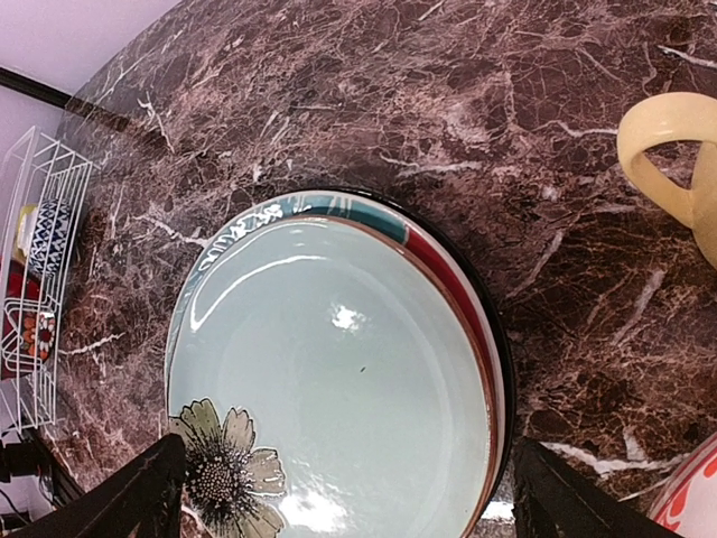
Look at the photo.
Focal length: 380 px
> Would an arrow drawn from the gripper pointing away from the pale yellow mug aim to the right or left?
left
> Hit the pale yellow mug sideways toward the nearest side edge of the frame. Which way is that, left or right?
right
